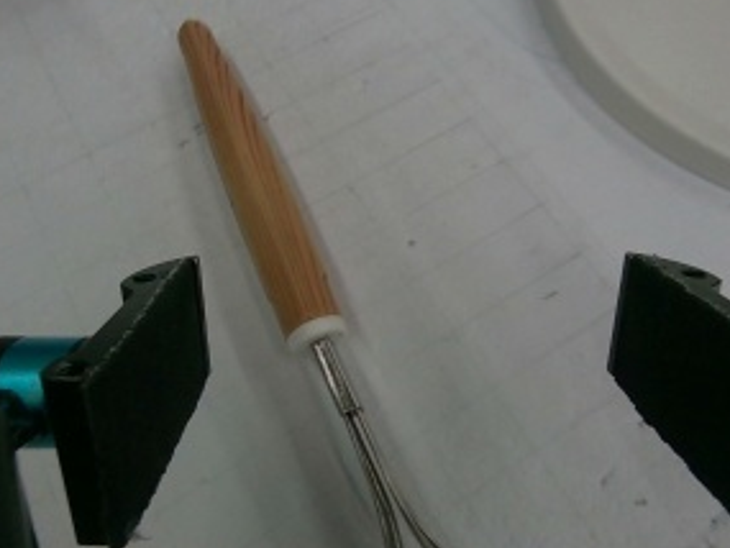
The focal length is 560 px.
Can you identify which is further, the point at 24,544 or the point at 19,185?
the point at 19,185

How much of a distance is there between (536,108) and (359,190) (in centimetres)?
6.9

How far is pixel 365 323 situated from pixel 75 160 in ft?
0.380

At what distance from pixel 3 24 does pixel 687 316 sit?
0.824 ft

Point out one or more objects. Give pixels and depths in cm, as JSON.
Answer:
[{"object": "whisk", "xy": [272, 216], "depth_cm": 15.5}]

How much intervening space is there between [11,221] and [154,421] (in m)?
0.137

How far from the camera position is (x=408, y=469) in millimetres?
150

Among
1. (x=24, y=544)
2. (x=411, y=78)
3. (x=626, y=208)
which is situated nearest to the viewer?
(x=24, y=544)

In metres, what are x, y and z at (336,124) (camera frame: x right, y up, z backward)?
(-0.010, 0.052, -0.192)

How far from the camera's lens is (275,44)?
205 mm

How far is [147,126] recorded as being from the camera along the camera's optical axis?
0.193 m

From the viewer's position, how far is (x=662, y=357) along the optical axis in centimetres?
9.2

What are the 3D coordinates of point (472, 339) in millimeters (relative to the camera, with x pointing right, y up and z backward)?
(31, -19, -163)

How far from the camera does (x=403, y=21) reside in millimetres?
208

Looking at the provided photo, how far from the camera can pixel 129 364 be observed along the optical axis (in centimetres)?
7.4

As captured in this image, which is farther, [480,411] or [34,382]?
[480,411]

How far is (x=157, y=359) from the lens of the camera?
0.083 m

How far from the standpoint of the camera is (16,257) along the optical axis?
175 mm
